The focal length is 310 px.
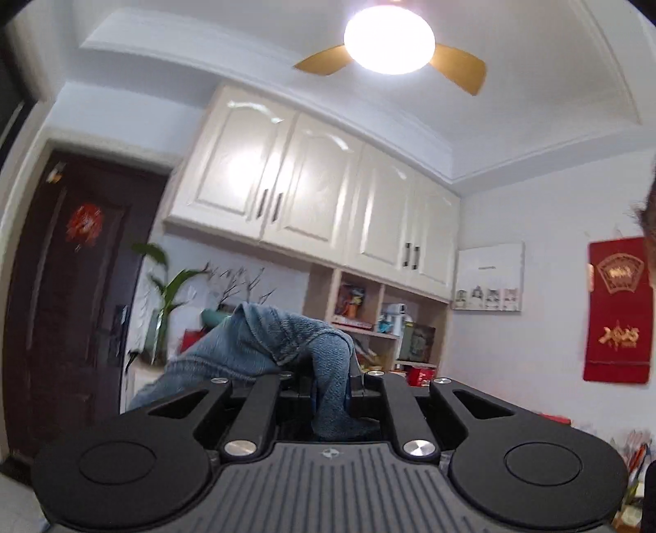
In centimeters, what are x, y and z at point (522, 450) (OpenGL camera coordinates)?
(4.3, -3.6, -5.0)

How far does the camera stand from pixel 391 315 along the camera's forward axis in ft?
5.65

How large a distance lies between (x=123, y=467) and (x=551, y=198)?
1.96 m

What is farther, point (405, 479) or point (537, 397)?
point (537, 397)

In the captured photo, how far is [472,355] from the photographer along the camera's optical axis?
1650 mm

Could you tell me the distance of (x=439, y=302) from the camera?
1.90m

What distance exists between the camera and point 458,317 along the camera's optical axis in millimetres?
1816

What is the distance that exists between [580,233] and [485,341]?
2.759 ft

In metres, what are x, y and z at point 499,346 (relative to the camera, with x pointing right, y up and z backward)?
(0.959, -0.335, -1.504)

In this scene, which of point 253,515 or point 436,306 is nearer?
point 253,515

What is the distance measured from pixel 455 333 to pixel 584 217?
1083 mm

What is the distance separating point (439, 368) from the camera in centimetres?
181.1

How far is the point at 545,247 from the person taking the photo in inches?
53.84

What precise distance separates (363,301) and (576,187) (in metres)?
1.44

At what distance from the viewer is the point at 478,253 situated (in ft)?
5.80

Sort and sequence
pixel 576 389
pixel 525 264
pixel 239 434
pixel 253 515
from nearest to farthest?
pixel 253 515 → pixel 239 434 → pixel 576 389 → pixel 525 264

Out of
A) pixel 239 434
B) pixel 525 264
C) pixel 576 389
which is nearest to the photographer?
pixel 239 434

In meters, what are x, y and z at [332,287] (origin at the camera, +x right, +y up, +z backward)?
(0.012, 0.002, -1.438)

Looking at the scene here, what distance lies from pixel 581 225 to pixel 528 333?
668 millimetres

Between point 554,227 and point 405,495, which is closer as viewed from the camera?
point 405,495

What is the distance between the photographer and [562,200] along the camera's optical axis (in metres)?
1.29

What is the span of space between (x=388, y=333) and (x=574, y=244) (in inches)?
46.42

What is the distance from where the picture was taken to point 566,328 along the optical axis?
3.809ft
